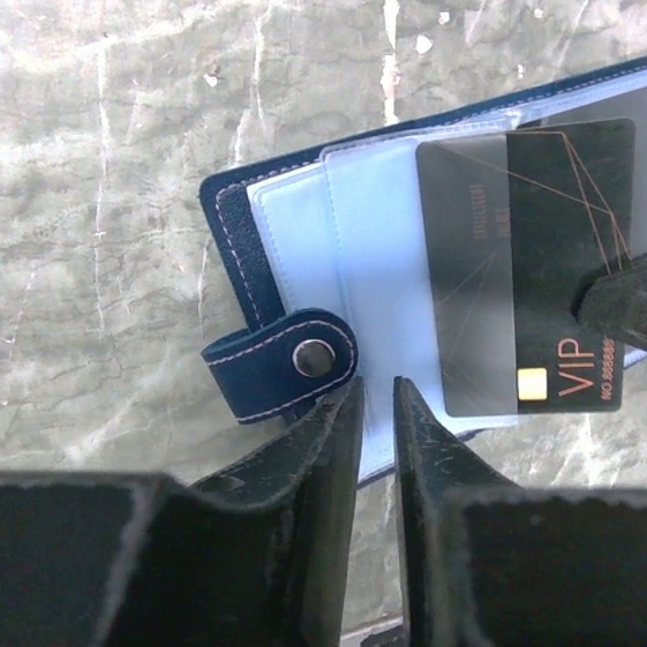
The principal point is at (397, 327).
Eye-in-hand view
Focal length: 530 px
I need the 3D location of the black credit card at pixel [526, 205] in the camera's coordinate frame (x right, y down, z forward). What is it in m? 0.034, -0.032, 0.140
